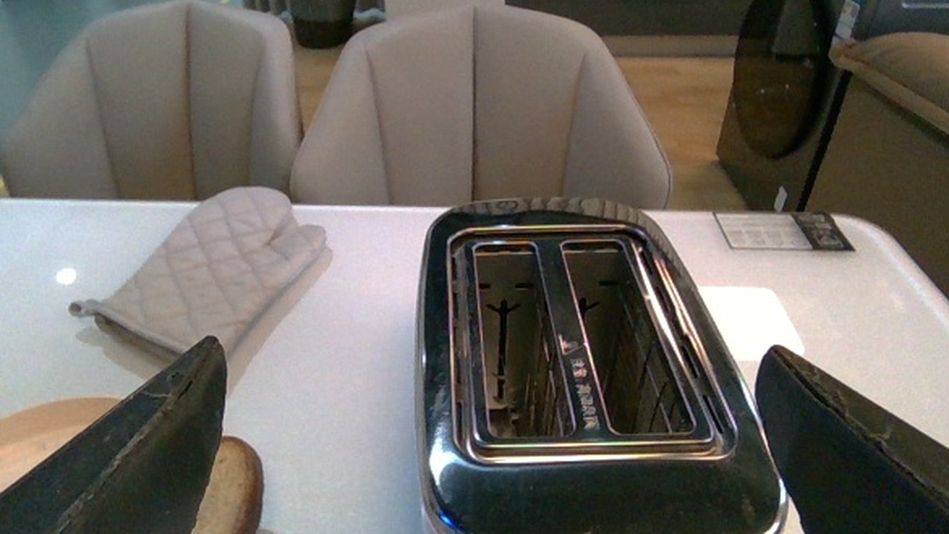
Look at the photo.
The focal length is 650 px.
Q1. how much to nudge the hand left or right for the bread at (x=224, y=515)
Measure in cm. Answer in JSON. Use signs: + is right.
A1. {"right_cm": -13.2}

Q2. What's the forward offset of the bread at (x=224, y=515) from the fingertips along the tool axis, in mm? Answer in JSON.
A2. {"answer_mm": 160}

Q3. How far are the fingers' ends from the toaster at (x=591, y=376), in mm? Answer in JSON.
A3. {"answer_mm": 220}

